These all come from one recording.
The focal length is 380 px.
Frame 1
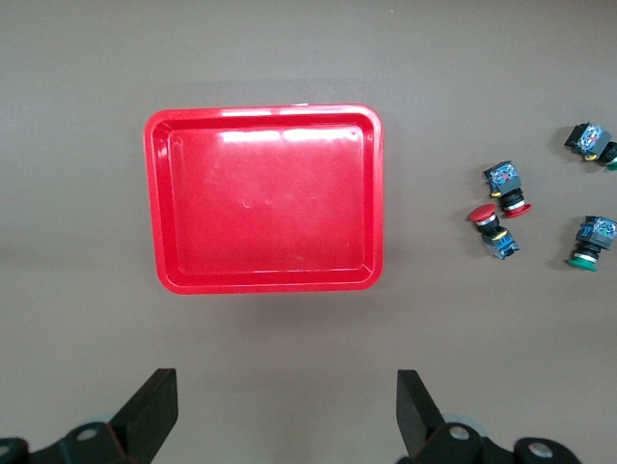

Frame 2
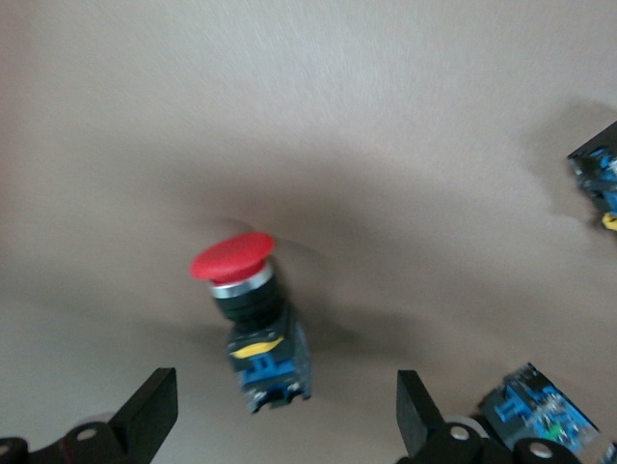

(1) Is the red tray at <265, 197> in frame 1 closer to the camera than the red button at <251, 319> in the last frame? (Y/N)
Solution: N
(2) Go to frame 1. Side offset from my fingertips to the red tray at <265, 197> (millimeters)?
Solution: left by 59
